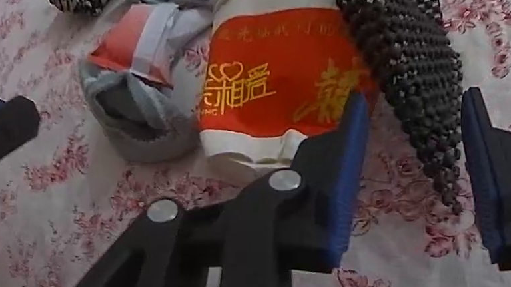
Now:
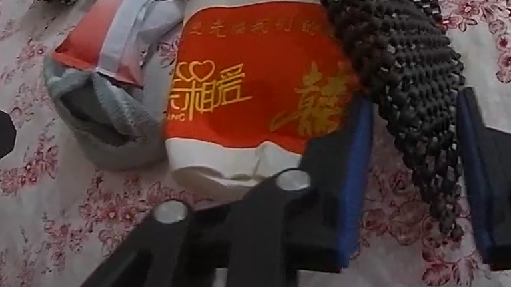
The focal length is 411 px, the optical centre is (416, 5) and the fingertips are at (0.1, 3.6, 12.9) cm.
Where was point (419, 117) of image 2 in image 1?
[423, 102]
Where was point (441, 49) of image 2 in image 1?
[442, 48]
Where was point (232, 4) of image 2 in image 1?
[257, 13]
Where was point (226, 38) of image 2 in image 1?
[252, 42]
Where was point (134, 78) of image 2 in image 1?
[164, 79]
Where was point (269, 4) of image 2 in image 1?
[290, 11]
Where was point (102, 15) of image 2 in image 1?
[131, 23]
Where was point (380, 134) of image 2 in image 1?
[388, 123]
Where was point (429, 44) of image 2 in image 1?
[431, 42]
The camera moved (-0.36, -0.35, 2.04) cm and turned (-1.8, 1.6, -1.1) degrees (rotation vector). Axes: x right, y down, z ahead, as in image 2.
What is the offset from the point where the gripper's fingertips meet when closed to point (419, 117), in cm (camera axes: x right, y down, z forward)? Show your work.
Match in image 1: (423, 102)
Lens distortion: small
Without the rotation = (423, 102) rotated by (1.8, -1.6, 1.1) degrees = (410, 88)
Parallax in y = 88 − 117 = -29 px
Pixels from centre = 88 − 5 = 83 px
Depth = (focal length × move down − pixels from centre × move ahead) ÷ parallax = (411 × (-0.35) − 83 × 2.04) ÷ (-29) = (-143.85 − 169.32) ÷ (-29) = -313.17 ÷ (-29) = 10.8 cm
Right of the camera = (x − centre x) × depth ÷ focal length = (419 − 416) × 10.8 ÷ 411 = 0.1 cm
Down from the camera = (y − centre y) × depth ÷ focal length = (117 − 5) × 10.8 ÷ 411 = 2.9 cm
From the fingertips = (right, down, depth) − fingertips = (0.1, 2.9, 10.8) − (0.1, 3.6, 12.9) = (0.0, -0.7, -2.1) cm
Between the fingers? maybe
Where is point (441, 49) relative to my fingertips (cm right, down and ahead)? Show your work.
Match in image 1: (442, 48)
Lens distortion: small
Without the rotation = (442, 48) rotated by (1.8, -1.6, 1.1) degrees = (430, 35)
Parallax in y = 35 − 49 = -14 px
Pixels from centre = 35 − 5 = 30 px
Depth = (focal length × move down − pixels from centre × move ahead) ÷ parallax = (411 × (-0.35) − 30 × 2.04) ÷ (-14) = (-143.85 − 61.2) ÷ (-14) = -205.05 ÷ (-14) = 14.6 cm
Right of the camera = (x − centre x) × depth ÷ focal length = (441 − 416) × 14.6 ÷ 411 = 0.9 cm
Down from the camera = (y − centre y) × depth ÷ focal length = (49 − 5) × 14.6 ÷ 411 = 1.6 cm
From the fingertips = (right, down, depth) − fingertips = (0.9, 1.6, 14.6) − (0.1, 3.6, 12.9) = (0.8, -2.0, 1.7) cm
Between the fingers? no
